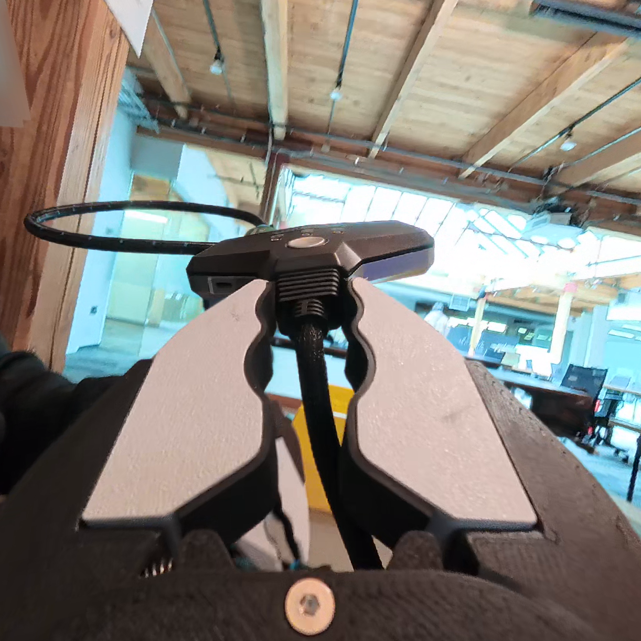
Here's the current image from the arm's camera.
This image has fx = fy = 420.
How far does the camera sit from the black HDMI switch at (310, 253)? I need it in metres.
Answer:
It's roughly 0.150 metres from the lens.
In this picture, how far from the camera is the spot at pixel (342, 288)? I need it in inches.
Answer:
Estimated at 5.5 inches.
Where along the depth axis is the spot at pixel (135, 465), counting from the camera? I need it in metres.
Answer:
0.070 metres or so.
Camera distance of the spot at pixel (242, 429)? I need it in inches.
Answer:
I'd estimate 3.0 inches.
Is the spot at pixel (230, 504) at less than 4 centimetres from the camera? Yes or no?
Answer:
no
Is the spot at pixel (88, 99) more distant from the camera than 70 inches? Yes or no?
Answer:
no
